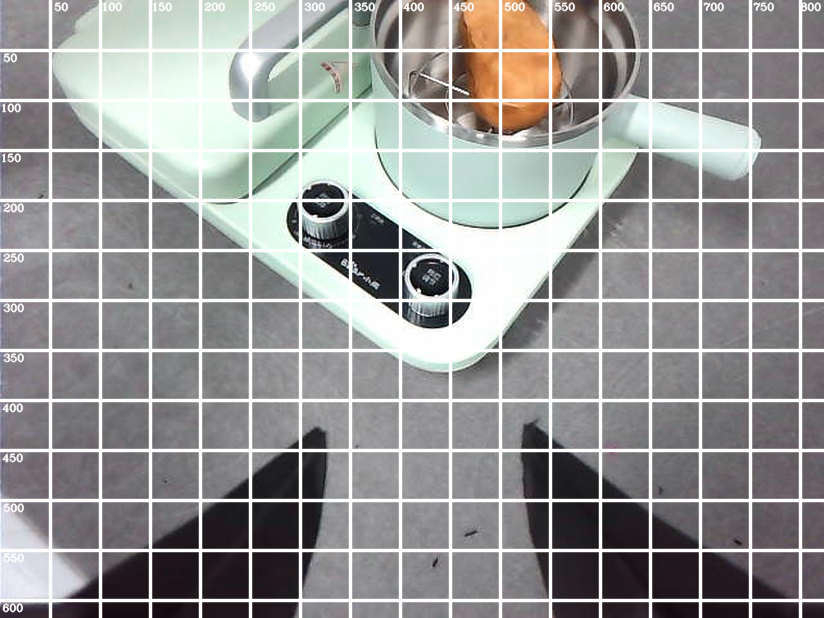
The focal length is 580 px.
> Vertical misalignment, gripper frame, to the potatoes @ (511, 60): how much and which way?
8.3 cm up.
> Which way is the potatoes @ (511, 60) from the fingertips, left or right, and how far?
5.1 cm to the right.
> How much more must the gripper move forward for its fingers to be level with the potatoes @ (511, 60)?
25.9 cm.
